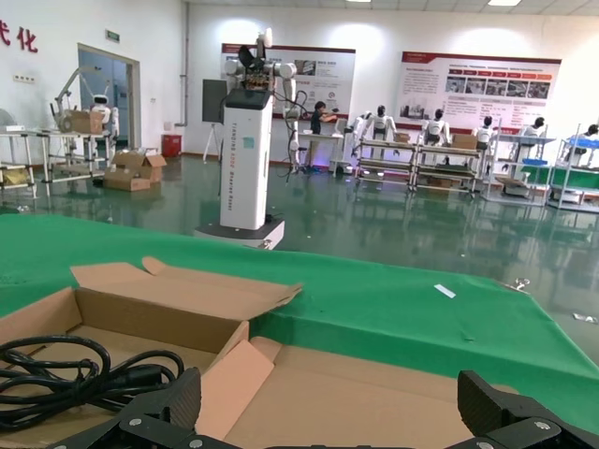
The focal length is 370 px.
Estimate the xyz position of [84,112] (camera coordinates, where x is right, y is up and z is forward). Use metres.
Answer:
(-2.765, 1.455, 4.631)

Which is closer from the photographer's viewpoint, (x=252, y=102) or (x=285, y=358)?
(x=285, y=358)

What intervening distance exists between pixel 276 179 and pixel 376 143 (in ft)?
5.771

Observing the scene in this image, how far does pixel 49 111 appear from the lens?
16.046ft

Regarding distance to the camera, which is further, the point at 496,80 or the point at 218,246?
the point at 496,80

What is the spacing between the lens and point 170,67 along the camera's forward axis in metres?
6.621

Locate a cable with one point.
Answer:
[75, 373]

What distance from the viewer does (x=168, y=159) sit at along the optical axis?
268.76 inches

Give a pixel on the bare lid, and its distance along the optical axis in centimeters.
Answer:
(375,393), 40.4 centimeters

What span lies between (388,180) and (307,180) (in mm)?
1427

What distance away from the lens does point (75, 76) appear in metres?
4.991

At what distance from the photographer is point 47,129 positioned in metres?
4.628

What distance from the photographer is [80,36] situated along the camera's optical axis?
507.1cm

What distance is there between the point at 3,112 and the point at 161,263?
197.63 inches

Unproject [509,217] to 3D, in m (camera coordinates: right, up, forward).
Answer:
(2.707, 0.120, 4.738)

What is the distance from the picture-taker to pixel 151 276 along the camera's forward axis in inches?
25.85

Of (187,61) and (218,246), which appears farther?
(187,61)

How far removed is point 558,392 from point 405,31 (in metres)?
6.782

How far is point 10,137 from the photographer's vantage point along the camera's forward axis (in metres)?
4.203
